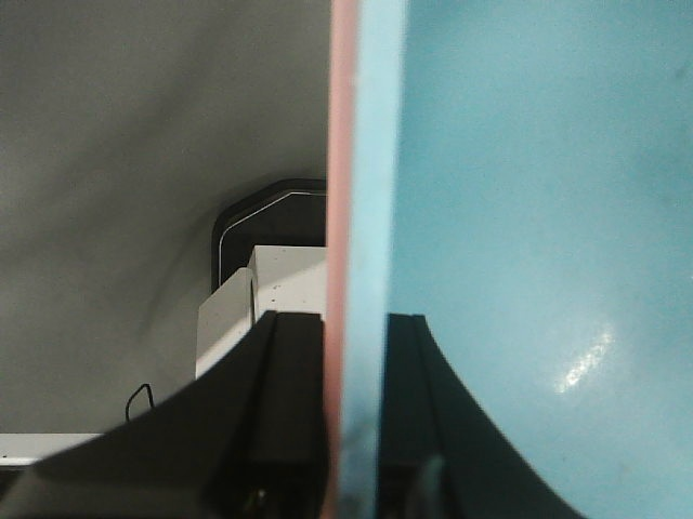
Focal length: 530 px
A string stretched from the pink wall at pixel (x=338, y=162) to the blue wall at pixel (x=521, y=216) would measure 107 millimetres.
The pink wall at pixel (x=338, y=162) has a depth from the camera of 89 millimetres.
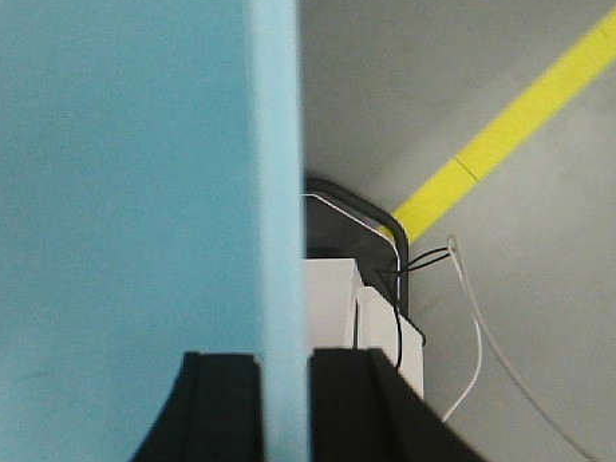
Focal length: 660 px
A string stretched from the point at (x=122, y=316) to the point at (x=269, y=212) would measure 93 millimetres.
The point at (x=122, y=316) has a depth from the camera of 181 millimetres.
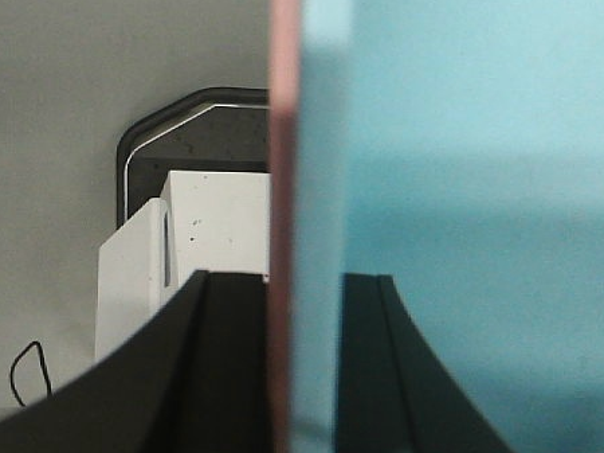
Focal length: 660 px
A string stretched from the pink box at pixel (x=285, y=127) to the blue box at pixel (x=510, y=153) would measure 97 millimetres.
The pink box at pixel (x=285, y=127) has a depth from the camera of 82 millimetres.
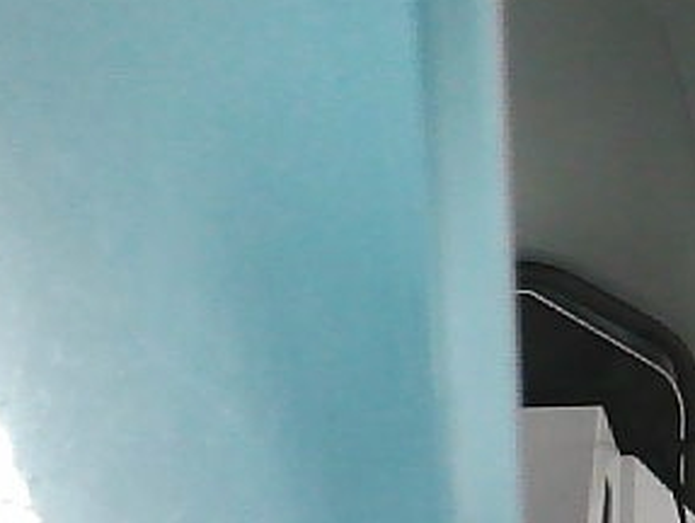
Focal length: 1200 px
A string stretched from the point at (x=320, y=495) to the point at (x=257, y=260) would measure 36 millimetres.
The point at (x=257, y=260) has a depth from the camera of 168 millimetres.
